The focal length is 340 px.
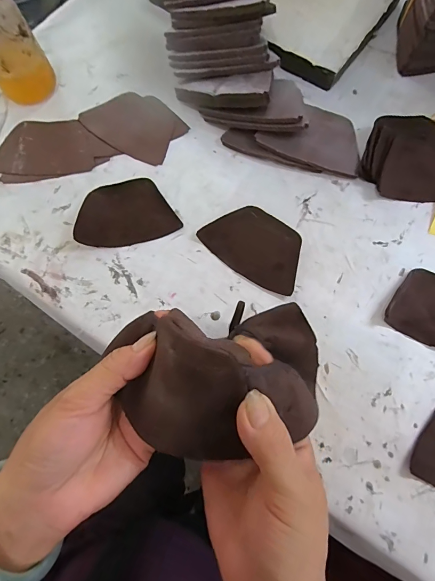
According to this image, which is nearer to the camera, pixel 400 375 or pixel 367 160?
pixel 400 375

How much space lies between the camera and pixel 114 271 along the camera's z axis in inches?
13.64

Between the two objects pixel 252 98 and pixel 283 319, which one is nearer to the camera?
pixel 283 319

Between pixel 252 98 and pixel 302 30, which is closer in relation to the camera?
pixel 252 98

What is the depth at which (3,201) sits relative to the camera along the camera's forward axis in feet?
1.223

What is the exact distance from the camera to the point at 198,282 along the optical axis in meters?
0.344

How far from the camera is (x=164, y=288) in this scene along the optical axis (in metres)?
0.342

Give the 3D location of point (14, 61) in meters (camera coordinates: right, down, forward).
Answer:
(-0.218, -0.246, 0.365)

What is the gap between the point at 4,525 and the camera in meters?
0.185

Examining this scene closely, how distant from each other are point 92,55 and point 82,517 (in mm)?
507

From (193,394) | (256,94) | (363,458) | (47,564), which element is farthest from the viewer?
(256,94)

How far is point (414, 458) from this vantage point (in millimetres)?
285

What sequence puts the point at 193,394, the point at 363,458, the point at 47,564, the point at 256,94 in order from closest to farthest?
the point at 193,394, the point at 47,564, the point at 363,458, the point at 256,94

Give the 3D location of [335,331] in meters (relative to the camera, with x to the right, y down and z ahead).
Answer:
(0.113, 0.039, 0.328)

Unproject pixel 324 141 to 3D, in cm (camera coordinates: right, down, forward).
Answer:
(12.1, -16.8, 38.4)

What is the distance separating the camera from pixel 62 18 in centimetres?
46.4

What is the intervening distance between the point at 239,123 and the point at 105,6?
27.5 cm

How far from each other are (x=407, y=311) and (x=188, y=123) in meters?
0.317

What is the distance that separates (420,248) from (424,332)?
9.2cm

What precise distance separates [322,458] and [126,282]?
0.796 ft

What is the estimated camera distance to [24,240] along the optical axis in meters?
0.357

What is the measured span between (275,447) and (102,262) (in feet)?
0.844

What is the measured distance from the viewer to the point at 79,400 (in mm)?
194
